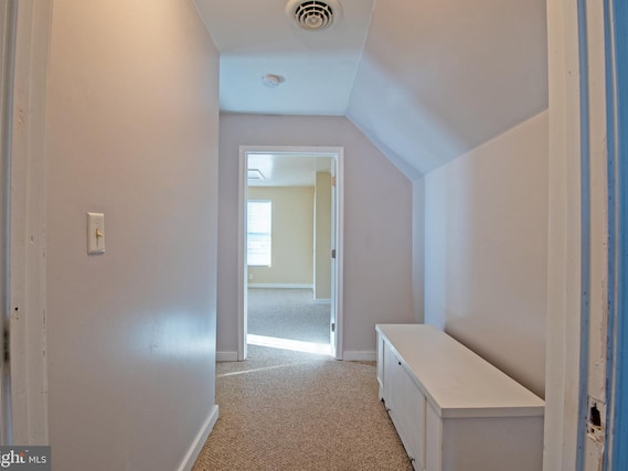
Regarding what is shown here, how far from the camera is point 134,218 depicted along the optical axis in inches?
46.9

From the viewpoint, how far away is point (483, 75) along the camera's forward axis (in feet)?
4.61

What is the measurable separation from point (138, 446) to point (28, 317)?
92cm

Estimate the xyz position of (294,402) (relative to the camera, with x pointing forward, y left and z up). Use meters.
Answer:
(2.34, 0.13, -1.15)

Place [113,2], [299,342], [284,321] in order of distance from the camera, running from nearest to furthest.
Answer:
[113,2]
[299,342]
[284,321]

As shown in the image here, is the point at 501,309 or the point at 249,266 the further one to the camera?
the point at 249,266

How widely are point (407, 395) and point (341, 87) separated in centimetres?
213

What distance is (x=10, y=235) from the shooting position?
51 cm

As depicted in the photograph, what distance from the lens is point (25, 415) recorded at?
539mm

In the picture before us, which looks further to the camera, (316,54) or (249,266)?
(249,266)

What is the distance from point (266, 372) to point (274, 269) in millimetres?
4847

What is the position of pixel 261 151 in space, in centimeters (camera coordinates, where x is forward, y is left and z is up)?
(307, 47, 75)

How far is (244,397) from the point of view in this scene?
2425 millimetres

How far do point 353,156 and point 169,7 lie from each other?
1899 mm

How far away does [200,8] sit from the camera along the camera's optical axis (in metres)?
1.77

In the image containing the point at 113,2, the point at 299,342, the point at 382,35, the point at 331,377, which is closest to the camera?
the point at 113,2

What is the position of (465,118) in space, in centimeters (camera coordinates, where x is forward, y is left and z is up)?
(174, -79, 61)

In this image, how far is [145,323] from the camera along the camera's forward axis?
1.25 meters

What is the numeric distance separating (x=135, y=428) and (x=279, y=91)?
2323 mm

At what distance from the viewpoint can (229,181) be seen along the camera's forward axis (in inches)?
120

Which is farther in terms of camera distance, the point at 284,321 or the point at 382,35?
the point at 284,321

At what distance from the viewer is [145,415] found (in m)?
1.25

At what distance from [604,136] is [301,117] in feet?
9.29
